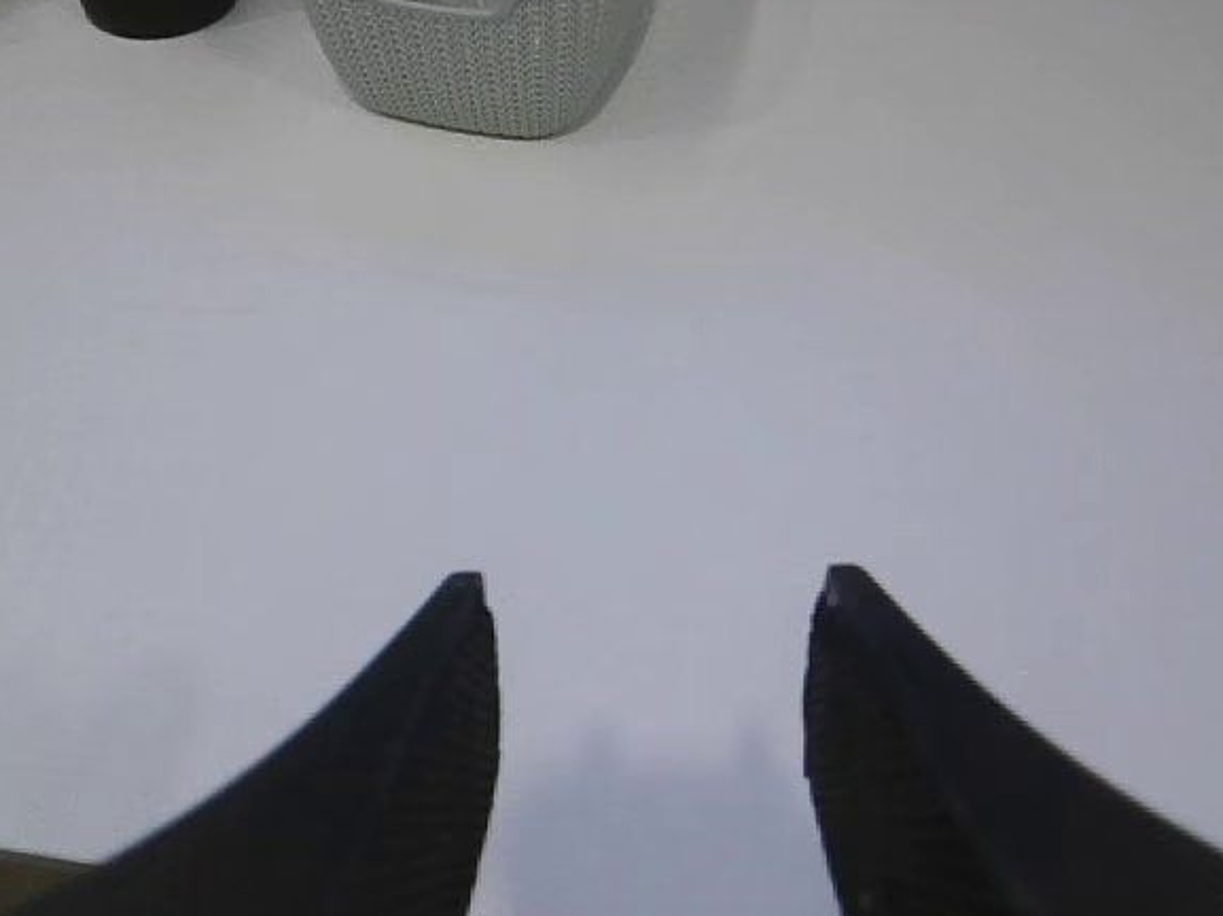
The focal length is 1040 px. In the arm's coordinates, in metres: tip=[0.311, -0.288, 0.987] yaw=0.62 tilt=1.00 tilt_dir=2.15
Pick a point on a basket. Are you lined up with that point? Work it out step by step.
Basket: at (482, 22)
Where the gripper would land, going straight down: (584, 876)
Gap right in the image ≈ -0.053 m
Gap up in the image ≈ 0.324 m
Image right, in the arm's axes = (cos(yaw), sin(yaw)) = (cos(0.62), sin(0.62)) = (0.814, 0.581)
Image up, in the arm's axes = (-sin(yaw), cos(yaw)) = (-0.581, 0.814)
Move = gap right · image right + gap up · image up = -0.053 · (0.814, 0.581) + 0.324 · (-0.581, 0.814) = (-0.231, 0.233) m
Goal = tip + move = (0.311, -0.288) + (-0.231, 0.233) = (0.080, -0.055) m
Length of the move = √((-0.231)² + 0.233²) = 0.328 m
Lined up (within 0.02 m)? 0.328 ≥ 0.02, so no
